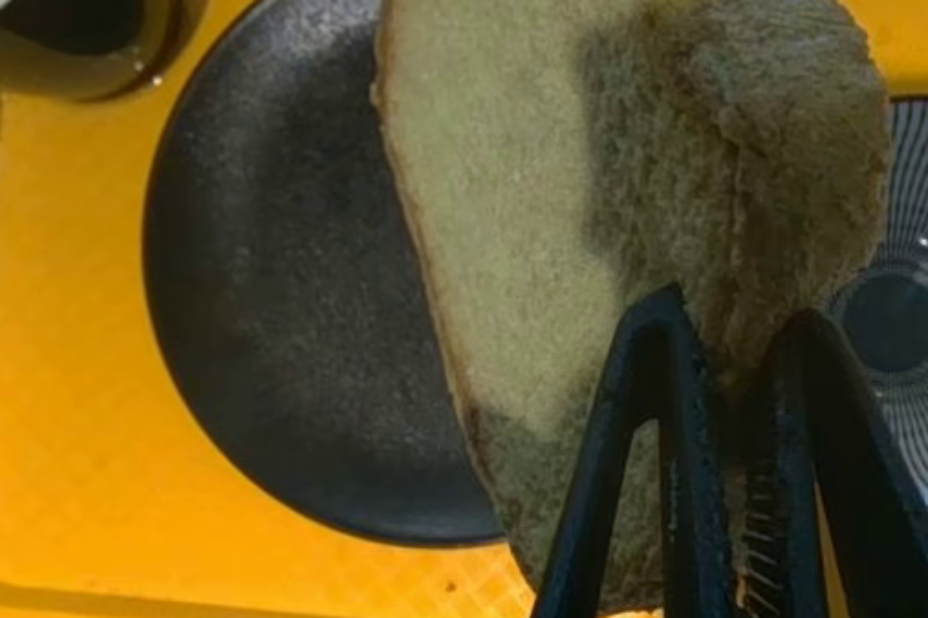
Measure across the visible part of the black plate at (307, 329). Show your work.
Physical span ≈ 17.5 cm
Opposite edges: (246, 12), (346, 531)
Span in pixels = √((346 − 246)² + (531 − 12)²) = 529 px
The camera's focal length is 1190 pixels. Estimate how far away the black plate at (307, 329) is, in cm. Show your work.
Distance = focal length × physical span / span in pixels = 1190 × 17.5 / 529 = 39.4 cm
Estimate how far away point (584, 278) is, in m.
0.150
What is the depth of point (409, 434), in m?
0.389
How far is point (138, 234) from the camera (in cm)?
41.1
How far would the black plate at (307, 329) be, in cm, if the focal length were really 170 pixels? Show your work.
Distance = focal length × physical span / span in pixels = 170 × 17.5 / 529 = 5.6 cm
